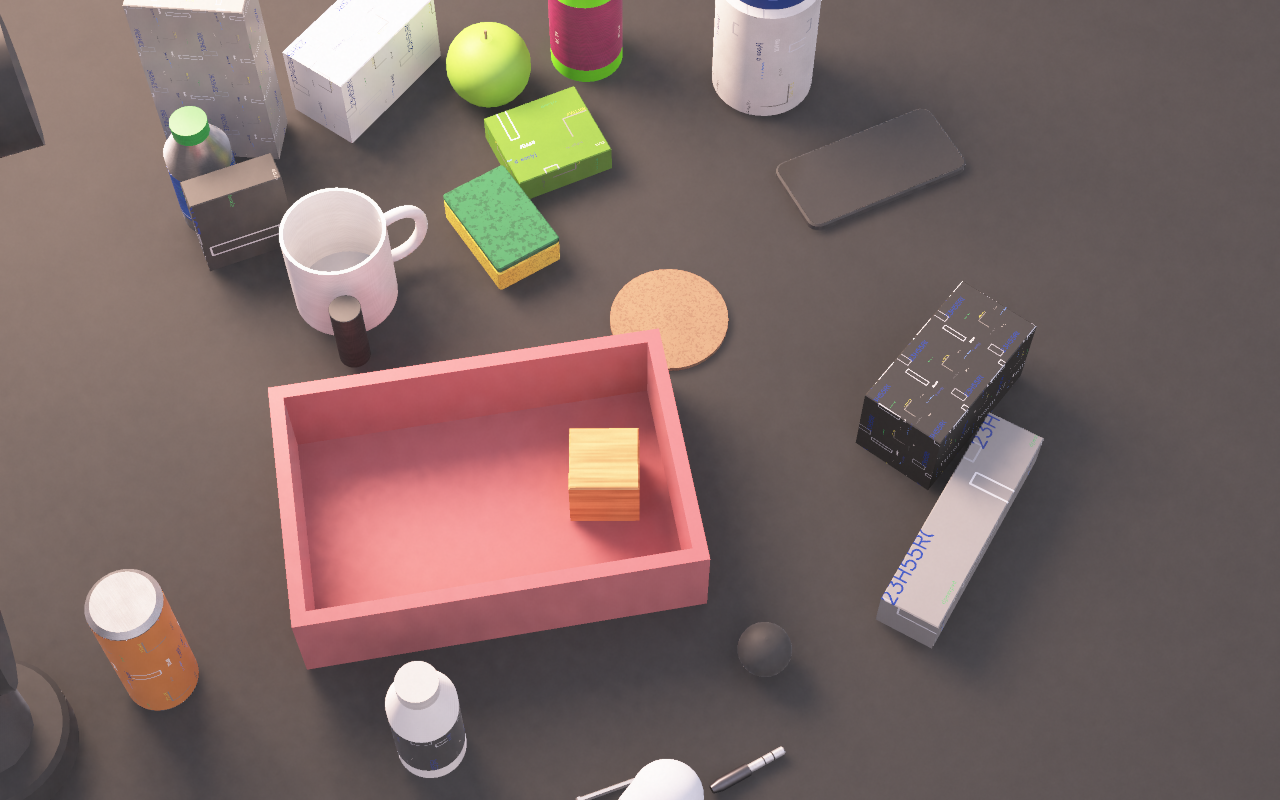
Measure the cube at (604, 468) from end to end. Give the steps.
Physical size ≈ 7.1 cm
Edge pixels: (604, 428), (604, 520)
Size in pixels = 520 - 428 = 92 px
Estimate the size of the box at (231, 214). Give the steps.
Physical size ≈ 7.6 cm
Edge pixels: (194, 227), (285, 196)
Size in pixels = sqrt((285 - 194)^2 + (227 - 196)^2) = 96 px
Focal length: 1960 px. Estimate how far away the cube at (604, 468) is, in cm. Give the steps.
Depth = focal length * physical size / size in pixels = 1960 * 7.1 / 92 = 151.3 cm
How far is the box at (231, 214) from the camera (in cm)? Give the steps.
Depth = focal length * physical size / size in pixels = 1960 * 7.6 / 96 = 155.2 cm
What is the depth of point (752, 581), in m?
1.478
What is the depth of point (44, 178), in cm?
167.1
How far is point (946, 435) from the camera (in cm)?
145.8
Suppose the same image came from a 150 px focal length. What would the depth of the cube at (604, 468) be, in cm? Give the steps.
Depth = focal length * physical size / size in pixels = 150 * 7.1 / 92 = 11.6 cm
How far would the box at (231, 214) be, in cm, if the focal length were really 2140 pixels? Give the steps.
Depth = focal length * physical size / size in pixels = 2140 * 7.6 / 96 = 169.4 cm
